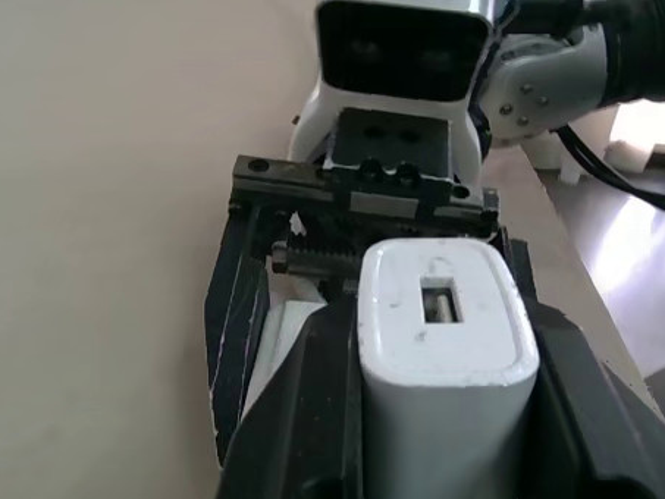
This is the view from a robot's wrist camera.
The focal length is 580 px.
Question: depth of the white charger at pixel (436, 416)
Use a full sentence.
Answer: Relative to the camera, the white charger at pixel (436, 416) sits at a depth of 0.068 meters.

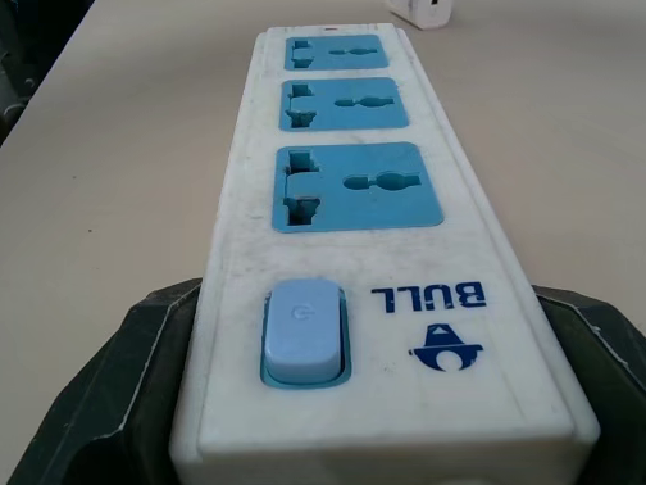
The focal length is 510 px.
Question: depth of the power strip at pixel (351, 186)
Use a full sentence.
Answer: Relative to the camera, the power strip at pixel (351, 186) sits at a depth of 0.108 meters.

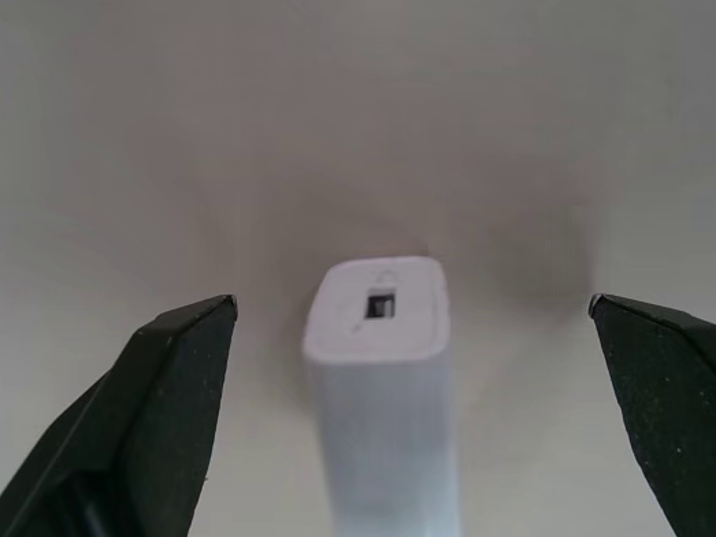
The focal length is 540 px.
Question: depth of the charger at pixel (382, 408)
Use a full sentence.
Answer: Relative to the camera, the charger at pixel (382, 408) sits at a depth of 0.083 meters.

